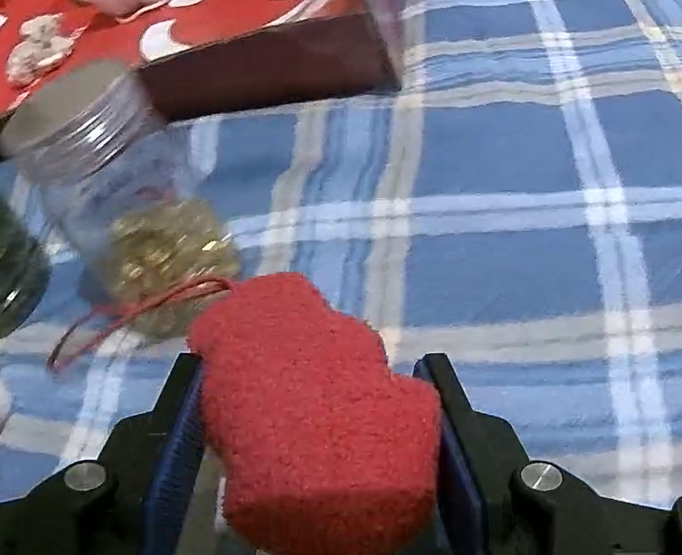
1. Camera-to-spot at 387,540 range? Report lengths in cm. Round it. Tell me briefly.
Roughly 8 centimetres.
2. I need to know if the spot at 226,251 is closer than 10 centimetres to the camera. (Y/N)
N
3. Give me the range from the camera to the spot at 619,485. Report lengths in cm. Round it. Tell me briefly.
10 centimetres, roughly.
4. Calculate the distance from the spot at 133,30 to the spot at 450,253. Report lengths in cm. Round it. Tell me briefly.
roughly 31 centimetres
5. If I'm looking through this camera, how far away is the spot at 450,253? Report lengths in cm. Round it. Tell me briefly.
16 centimetres, roughly.
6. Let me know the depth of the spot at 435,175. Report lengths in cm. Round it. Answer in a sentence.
The camera is 18 centimetres from the spot at 435,175.
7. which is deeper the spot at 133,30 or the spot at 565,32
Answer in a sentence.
It would be the spot at 133,30.
